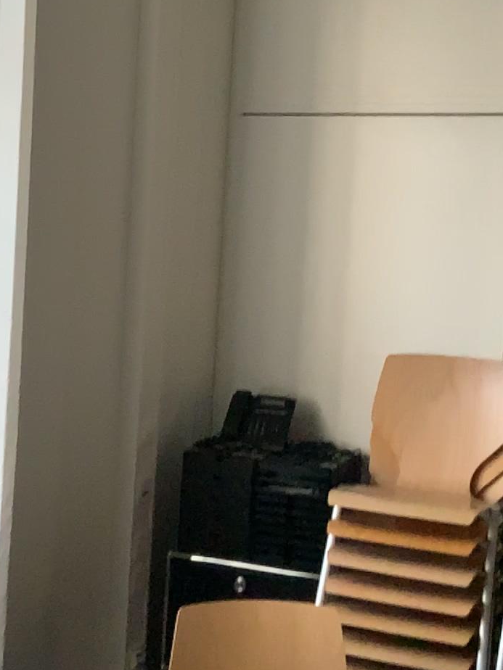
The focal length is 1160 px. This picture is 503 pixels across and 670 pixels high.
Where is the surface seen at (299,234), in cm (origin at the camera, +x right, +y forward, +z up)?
(16, 388, 34)

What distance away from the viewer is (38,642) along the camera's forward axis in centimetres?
328

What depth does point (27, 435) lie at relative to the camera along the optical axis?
10.3 ft

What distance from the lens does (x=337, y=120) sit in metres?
3.79

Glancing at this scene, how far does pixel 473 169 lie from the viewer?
3593mm

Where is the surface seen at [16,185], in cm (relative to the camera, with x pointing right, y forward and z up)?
(-62, 304, 39)

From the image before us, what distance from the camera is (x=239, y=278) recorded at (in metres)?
3.99

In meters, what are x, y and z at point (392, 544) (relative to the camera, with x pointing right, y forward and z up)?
(0.39, 3.23, -0.58)

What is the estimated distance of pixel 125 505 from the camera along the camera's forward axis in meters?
3.49

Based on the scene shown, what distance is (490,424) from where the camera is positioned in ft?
11.4

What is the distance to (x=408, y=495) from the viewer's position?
352cm

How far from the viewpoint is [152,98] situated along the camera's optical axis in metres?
3.50
